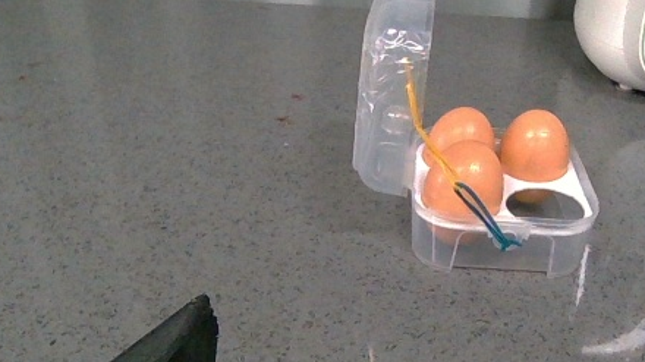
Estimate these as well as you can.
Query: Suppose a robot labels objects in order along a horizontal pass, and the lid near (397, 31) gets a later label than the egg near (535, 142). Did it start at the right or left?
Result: right
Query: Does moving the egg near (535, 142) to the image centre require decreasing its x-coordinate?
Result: yes
